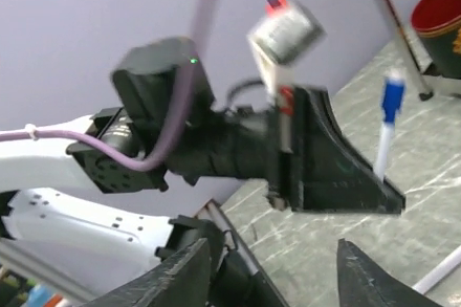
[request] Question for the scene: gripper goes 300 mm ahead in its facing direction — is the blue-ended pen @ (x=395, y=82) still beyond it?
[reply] nope
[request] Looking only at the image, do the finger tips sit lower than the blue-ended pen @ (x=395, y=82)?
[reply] yep
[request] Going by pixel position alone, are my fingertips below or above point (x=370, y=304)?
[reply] above
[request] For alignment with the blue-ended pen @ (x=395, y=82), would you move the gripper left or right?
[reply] right
